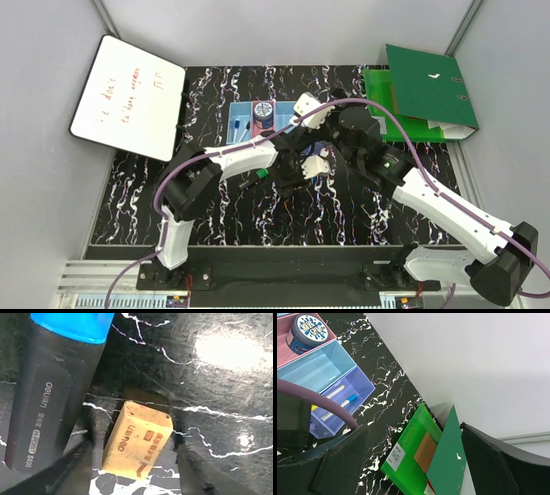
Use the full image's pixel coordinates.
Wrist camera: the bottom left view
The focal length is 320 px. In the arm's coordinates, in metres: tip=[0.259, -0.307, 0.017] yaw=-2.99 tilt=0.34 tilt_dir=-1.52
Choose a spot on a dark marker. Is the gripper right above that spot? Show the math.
Dark marker: at (62, 365)
Going straight down, the gripper lands at: (137, 450)
Error right in the picture ~ -0.027 m
Error up in the picture ~ 0.049 m
Picture right, in the arm's axes = (cos(yaw), sin(yaw)) = (cos(-2.99), sin(-2.99)) = (-0.989, -0.151)
Picture up, in the arm's axes = (-sin(yaw), cos(yaw)) = (0.151, -0.989)
Move = error right * picture right + error up * picture up = -0.027 * (-0.989, -0.151) + 0.049 * (0.151, -0.989) = (0.034, -0.044) m
New position = tip + move = (0.259, -0.307) + (0.034, -0.044) = (0.293, -0.351) m
Length of the move = sqrt(0.034**2 + (-0.044)**2) = 0.056 m
Lined up (within 0.02 m)? 0.056 >= 0.02, so no
